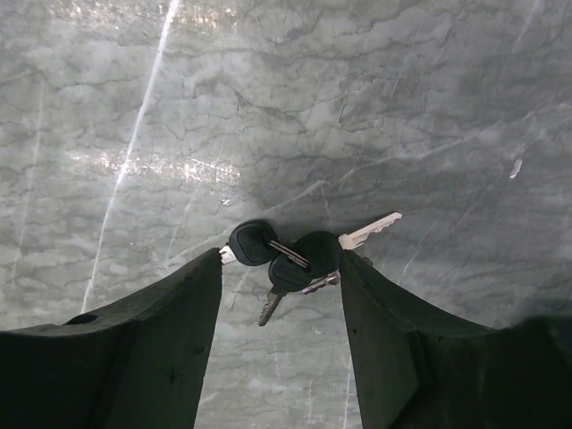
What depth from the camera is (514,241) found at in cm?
16.4

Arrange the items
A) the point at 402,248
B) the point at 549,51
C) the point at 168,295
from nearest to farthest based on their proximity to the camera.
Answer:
the point at 168,295, the point at 549,51, the point at 402,248

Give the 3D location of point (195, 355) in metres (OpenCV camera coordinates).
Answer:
(-0.031, 0.045, 0.110)

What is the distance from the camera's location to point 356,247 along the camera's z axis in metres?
0.168

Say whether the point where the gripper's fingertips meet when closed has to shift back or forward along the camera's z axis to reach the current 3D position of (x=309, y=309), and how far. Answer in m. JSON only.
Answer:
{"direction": "forward", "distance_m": 0.039}

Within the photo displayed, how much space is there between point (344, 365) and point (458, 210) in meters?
0.110

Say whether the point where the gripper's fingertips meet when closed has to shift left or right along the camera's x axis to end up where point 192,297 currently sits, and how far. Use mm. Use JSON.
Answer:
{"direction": "left", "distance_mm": 25}

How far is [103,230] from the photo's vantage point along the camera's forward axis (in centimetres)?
17.8

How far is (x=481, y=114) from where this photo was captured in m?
0.142

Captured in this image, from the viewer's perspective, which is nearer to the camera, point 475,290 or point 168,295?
point 168,295

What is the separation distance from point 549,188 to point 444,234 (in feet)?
0.156

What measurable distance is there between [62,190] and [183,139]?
69 millimetres

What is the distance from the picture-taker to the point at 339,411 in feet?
0.723

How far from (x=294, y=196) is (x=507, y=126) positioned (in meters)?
0.094

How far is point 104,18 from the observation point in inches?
5.40

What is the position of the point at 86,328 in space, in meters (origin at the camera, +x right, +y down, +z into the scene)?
(-0.039, 0.022, 0.066)

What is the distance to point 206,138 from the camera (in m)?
0.154

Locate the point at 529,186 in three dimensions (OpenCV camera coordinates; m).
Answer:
(0.104, -0.012, 0.152)

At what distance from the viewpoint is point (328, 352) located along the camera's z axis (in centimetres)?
20.0

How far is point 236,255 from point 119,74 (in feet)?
0.307

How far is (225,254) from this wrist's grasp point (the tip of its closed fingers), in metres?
0.040

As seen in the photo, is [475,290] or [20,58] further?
[475,290]

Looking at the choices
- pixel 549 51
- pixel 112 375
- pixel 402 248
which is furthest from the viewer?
pixel 402 248

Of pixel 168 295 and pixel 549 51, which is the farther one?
pixel 549 51

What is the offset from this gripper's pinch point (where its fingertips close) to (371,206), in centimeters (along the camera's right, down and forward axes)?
(4.2, -2.1, 1.3)

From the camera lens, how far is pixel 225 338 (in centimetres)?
20.2
